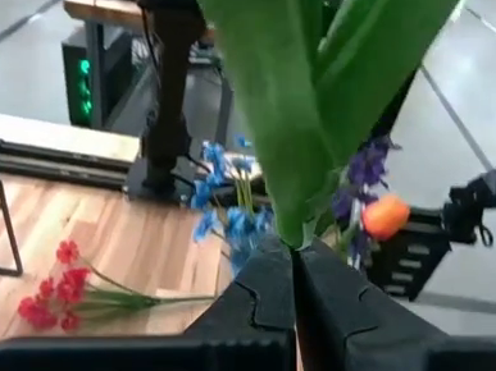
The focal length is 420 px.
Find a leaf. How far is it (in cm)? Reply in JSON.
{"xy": [248, 0], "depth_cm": 7.4}
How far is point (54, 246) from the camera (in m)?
0.661
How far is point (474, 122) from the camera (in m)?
3.334
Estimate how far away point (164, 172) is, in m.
0.768
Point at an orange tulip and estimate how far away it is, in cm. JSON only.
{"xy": [385, 216], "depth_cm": 39.6}
